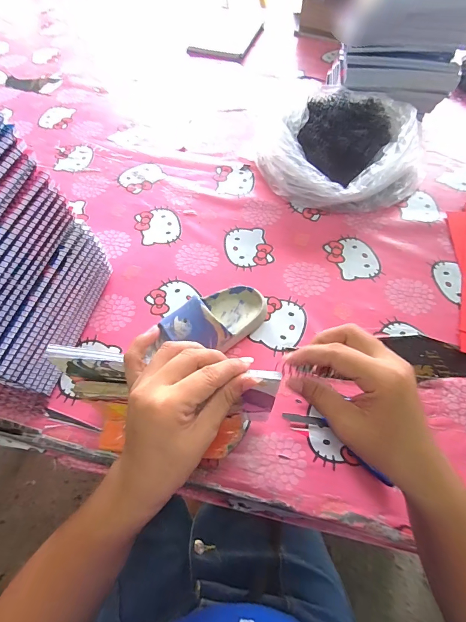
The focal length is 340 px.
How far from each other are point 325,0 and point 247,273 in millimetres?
831

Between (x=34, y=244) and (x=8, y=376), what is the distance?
0.140 metres

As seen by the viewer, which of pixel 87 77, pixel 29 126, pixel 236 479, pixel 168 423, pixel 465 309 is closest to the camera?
pixel 168 423

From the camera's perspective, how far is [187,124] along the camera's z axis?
2.269ft

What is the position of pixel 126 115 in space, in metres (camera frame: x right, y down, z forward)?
(-0.229, -0.419, 0.721)

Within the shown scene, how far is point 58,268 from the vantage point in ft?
1.264

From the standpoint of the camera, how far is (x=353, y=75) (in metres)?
0.636

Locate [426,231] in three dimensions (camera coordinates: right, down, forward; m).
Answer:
(0.315, -0.130, 0.547)

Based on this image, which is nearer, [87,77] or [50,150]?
[50,150]

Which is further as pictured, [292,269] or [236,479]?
[292,269]

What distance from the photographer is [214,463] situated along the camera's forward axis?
1.238 feet

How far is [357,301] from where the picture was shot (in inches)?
18.84

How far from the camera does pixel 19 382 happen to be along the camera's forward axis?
362 millimetres

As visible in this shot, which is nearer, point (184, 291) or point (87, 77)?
point (184, 291)

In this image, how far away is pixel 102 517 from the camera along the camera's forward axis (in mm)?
242

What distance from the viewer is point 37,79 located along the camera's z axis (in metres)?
0.810

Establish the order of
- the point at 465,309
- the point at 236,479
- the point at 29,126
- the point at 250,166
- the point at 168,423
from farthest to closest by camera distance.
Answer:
the point at 29,126 > the point at 250,166 > the point at 465,309 > the point at 236,479 > the point at 168,423

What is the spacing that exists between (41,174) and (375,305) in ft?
1.438

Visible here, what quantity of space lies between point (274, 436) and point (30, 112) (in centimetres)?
83.6

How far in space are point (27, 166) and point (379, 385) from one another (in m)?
0.361

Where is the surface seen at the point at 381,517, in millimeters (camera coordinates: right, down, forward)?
(154, 214, 348)

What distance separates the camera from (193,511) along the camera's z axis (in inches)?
18.73

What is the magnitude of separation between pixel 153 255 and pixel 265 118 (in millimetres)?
400
